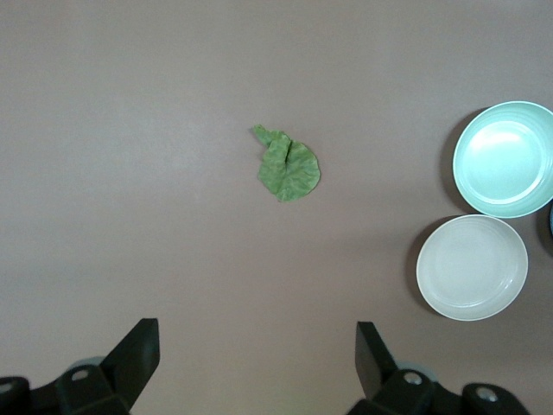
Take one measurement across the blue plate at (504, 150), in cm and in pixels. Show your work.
Actual size ≈ 19.5 cm
Opposite edges: (502, 103), (502, 217)
Apparent size = 217 - 103 = 114 px
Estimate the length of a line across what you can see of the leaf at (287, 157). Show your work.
Actual size ≈ 11.6 cm
Opposite edges: (285, 134), (291, 199)
Apparent size = sqrt((291 - 285)^2 + (199 - 134)^2) = 65 px
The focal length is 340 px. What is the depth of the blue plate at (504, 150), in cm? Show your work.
Distance = focal length * actual size / apparent size = 340 * 19.5 / 114 = 58.2 cm
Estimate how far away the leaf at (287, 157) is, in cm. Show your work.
Distance = focal length * actual size / apparent size = 340 * 11.6 / 65 = 60.7 cm
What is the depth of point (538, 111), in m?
0.561
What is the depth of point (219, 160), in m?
0.601
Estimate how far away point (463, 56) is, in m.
0.568
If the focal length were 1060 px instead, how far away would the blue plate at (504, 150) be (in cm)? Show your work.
Distance = focal length * actual size / apparent size = 1060 * 19.5 / 114 = 181.3 cm
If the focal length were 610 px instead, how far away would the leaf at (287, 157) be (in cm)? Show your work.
Distance = focal length * actual size / apparent size = 610 * 11.6 / 65 = 108.9 cm
